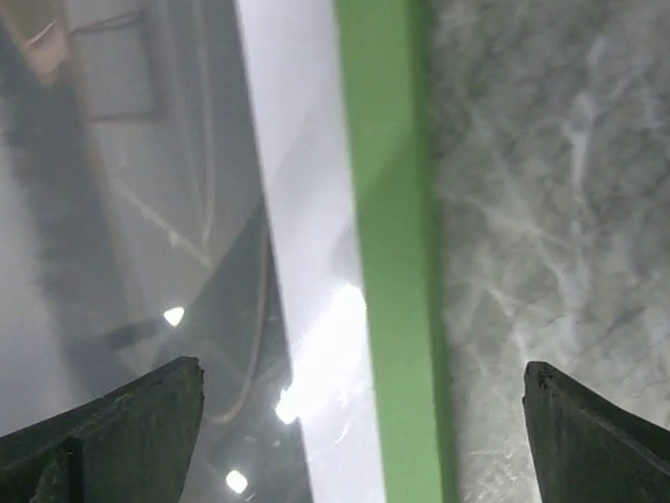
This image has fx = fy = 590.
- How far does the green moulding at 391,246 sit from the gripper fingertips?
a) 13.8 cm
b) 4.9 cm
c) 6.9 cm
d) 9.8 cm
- b
